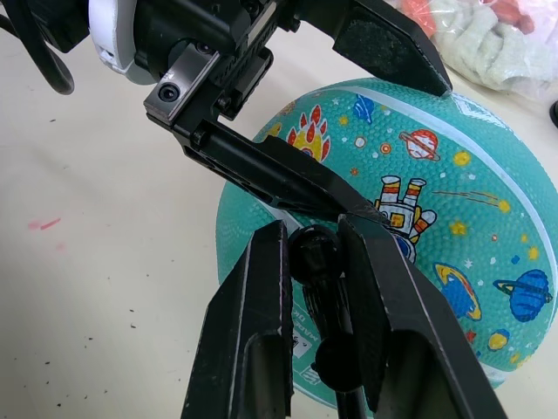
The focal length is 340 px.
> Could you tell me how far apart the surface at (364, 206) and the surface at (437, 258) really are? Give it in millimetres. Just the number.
32
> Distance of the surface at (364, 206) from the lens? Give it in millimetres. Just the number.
118
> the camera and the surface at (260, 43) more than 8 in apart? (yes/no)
no
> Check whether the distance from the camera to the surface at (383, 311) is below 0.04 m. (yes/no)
no
